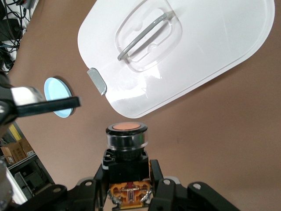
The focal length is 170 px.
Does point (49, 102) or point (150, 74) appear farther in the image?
point (150, 74)

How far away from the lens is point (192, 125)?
47.0 centimetres

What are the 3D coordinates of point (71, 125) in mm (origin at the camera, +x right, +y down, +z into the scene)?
(-327, 92, 789)

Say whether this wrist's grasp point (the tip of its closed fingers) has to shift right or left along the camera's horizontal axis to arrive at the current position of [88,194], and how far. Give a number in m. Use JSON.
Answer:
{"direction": "left", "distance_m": 0.020}

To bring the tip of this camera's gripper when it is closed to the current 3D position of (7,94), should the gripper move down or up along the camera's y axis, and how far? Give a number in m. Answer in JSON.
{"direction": "up", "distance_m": 0.074}

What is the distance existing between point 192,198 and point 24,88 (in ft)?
0.716

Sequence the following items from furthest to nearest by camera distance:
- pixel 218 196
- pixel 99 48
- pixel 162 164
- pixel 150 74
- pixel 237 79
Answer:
pixel 162 164
pixel 237 79
pixel 99 48
pixel 150 74
pixel 218 196

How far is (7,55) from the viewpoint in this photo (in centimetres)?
88.3

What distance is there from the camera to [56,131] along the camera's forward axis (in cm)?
87.8

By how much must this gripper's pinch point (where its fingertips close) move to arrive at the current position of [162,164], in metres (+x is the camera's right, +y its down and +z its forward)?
(0.082, 0.137, 0.411)

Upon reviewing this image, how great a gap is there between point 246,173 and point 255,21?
0.384m

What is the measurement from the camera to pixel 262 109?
1.222 feet

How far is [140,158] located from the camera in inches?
5.34

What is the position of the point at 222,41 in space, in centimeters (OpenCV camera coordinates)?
(11.2, -9.1, 23.5)

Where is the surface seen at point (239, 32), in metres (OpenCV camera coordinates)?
(0.129, -0.097, 0.221)

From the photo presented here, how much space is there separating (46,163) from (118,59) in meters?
1.079

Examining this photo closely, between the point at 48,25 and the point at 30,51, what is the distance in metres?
0.202

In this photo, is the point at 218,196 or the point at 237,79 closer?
the point at 218,196

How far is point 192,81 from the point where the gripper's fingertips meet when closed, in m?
0.177

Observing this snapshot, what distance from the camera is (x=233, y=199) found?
482 millimetres

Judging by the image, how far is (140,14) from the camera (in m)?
0.286

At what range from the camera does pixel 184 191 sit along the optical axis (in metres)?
0.111

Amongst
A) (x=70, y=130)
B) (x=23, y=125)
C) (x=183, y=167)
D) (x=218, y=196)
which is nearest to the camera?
(x=218, y=196)

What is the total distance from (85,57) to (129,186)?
0.319 metres

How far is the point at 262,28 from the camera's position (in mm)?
209

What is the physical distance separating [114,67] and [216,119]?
283mm

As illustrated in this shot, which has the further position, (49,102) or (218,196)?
(49,102)
